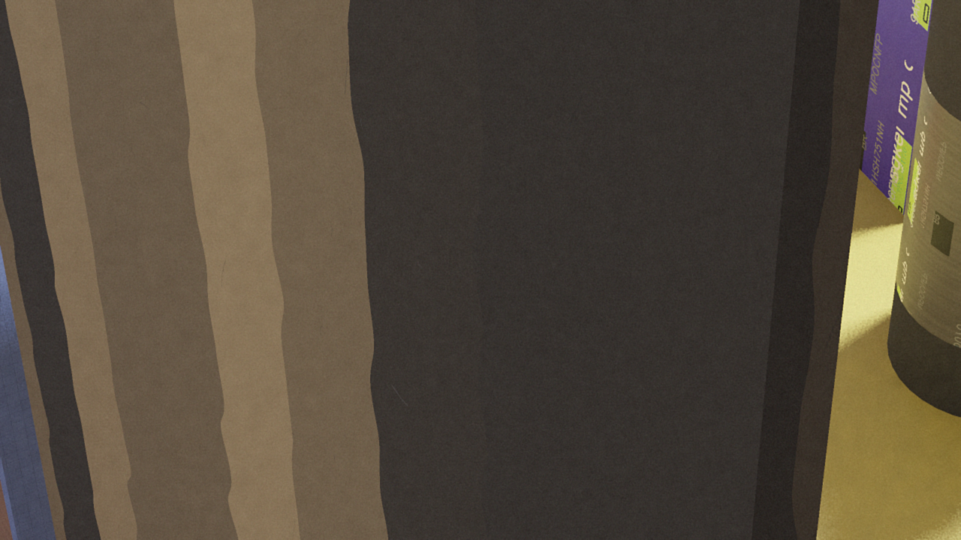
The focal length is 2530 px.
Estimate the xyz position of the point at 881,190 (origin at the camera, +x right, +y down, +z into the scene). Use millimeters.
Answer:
(190, -38, 1197)

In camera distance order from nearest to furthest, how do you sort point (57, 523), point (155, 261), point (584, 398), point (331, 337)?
point (584, 398) → point (331, 337) → point (155, 261) → point (57, 523)

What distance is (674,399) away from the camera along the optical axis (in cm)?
64.0

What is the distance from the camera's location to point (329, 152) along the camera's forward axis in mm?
839

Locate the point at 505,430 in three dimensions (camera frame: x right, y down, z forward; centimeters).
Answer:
(0.8, 4.9, 76.8)

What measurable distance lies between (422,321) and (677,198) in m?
0.22

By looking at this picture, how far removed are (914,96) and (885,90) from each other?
0.98 inches

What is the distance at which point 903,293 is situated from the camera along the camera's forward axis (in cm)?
108.0

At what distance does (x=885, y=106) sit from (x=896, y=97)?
0.01 meters

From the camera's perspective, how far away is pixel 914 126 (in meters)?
1.15

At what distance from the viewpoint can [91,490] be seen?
1.48 meters

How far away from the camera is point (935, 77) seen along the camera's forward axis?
3.279ft

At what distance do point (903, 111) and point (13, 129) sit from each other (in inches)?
18.73

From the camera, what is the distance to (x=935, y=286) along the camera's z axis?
3.454ft

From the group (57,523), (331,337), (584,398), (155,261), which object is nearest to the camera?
(584,398)

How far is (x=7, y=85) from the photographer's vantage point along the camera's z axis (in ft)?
4.29

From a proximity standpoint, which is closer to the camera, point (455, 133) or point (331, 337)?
point (455, 133)

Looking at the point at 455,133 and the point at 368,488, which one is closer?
the point at 455,133

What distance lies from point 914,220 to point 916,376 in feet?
0.26

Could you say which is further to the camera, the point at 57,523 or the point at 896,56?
the point at 57,523

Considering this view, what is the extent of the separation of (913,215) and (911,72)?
0.11 metres

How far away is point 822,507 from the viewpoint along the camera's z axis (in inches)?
41.39

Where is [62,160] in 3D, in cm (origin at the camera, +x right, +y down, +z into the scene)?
(-20.6, -5.4, 124.3)
